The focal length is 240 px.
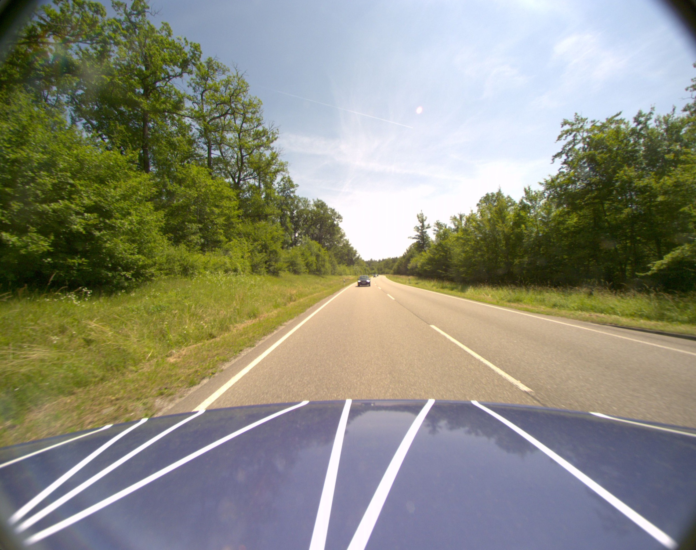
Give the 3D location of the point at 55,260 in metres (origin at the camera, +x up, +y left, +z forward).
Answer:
(0.54, 8.96, 7.45)

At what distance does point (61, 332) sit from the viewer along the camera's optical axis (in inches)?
215

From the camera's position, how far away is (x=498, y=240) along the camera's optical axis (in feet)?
75.2

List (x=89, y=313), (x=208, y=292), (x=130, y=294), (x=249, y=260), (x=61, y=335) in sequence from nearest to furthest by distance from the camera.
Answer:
(x=61, y=335) → (x=89, y=313) → (x=130, y=294) → (x=208, y=292) → (x=249, y=260)

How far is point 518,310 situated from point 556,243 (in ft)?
36.8

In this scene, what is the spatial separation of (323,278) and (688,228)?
131ft

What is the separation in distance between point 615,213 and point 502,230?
7272mm

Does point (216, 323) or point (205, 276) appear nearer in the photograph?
point (216, 323)

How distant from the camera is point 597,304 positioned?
33.0 ft

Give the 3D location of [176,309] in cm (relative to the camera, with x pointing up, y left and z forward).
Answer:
(-111, 604, 854)

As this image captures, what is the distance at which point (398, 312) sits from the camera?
1055 cm

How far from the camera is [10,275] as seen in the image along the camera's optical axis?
661cm

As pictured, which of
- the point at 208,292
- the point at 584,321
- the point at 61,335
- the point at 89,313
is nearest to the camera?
the point at 61,335

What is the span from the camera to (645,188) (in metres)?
13.1

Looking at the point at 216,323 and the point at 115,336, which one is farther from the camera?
the point at 216,323

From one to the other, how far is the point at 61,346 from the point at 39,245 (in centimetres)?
354

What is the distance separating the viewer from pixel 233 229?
23.7 metres

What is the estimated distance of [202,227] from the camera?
19.5 metres

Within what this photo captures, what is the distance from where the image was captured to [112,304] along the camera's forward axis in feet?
25.7

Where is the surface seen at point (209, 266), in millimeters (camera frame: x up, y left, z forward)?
(746, 9316, 16263)

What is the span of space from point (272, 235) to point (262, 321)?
18930 mm

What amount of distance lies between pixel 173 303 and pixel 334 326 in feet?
20.7

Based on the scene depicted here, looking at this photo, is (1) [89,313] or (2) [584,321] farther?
(2) [584,321]
